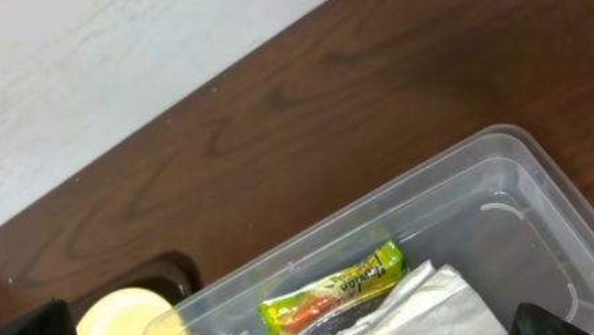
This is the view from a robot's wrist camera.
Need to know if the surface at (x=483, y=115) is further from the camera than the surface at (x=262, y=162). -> No.
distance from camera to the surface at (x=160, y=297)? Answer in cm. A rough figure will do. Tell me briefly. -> Looks like 45 centimetres.
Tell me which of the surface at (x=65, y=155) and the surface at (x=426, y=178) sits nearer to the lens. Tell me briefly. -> The surface at (x=426, y=178), it seems.
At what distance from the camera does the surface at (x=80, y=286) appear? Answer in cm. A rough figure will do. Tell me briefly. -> About 53 centimetres from the camera.
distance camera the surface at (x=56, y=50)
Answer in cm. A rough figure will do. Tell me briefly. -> The camera is 44 centimetres from the surface at (x=56, y=50).
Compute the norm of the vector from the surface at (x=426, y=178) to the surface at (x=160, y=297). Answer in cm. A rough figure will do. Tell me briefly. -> I'd say 29 centimetres.
